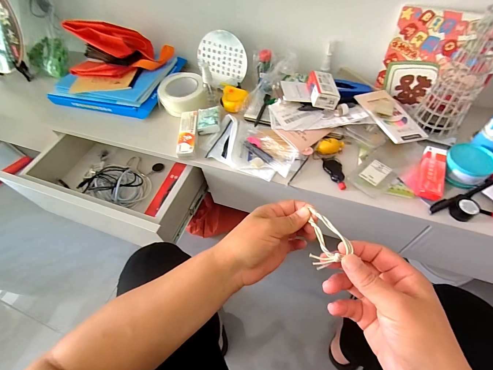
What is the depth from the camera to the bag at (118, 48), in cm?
68.5
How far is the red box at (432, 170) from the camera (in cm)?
48.8
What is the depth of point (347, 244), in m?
0.258
